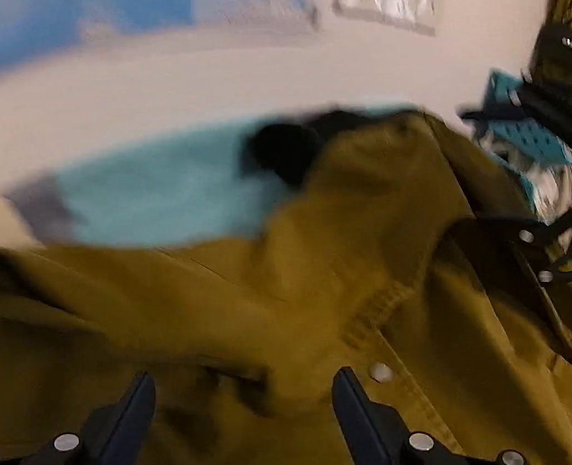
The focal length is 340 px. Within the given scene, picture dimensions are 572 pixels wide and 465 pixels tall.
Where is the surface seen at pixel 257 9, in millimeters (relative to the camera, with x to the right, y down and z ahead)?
(-20, -233, 298)

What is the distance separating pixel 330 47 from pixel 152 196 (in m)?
0.279

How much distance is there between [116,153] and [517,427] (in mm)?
415

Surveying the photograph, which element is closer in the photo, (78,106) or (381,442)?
(381,442)

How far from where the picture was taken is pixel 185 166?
34.3 centimetres

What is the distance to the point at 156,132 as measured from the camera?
315 millimetres

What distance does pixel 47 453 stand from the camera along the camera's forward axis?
50 mm

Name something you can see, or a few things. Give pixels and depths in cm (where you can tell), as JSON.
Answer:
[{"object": "teal sheet", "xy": [163, 196], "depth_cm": 33.4}, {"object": "mustard jacket", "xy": [379, 329]}, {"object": "teal basket", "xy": [528, 141]}, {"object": "black garment", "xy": [285, 152], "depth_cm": 36.3}]

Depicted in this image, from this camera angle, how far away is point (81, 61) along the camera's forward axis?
8.97 inches

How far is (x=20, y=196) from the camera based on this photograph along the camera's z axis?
0.818ft

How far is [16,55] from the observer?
184mm

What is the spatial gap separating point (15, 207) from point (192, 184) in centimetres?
18.6

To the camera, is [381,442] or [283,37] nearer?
[381,442]

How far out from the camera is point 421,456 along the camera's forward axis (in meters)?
0.059

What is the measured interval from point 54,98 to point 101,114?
1.95 inches

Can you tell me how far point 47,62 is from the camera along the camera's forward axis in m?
0.207

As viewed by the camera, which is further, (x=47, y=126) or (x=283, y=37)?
(x=283, y=37)

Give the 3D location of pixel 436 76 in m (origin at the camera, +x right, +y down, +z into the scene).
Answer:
(0.278, -0.291, 0.530)
